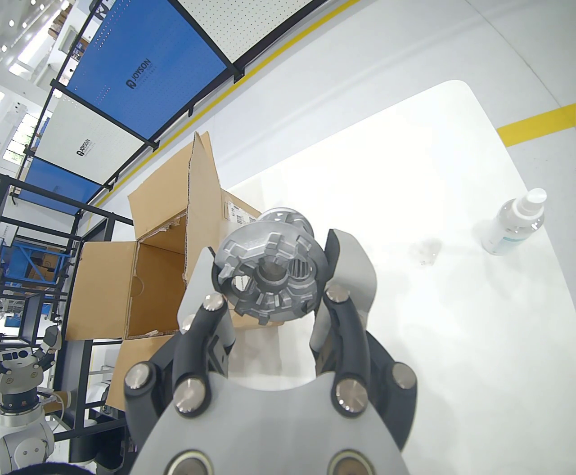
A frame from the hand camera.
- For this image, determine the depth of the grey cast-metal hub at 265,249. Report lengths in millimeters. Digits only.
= 103
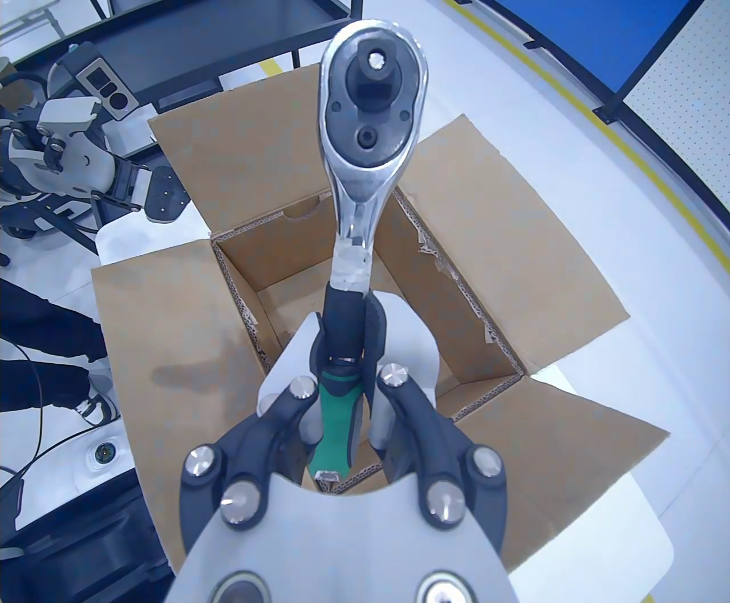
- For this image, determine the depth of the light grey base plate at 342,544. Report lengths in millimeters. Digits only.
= 53
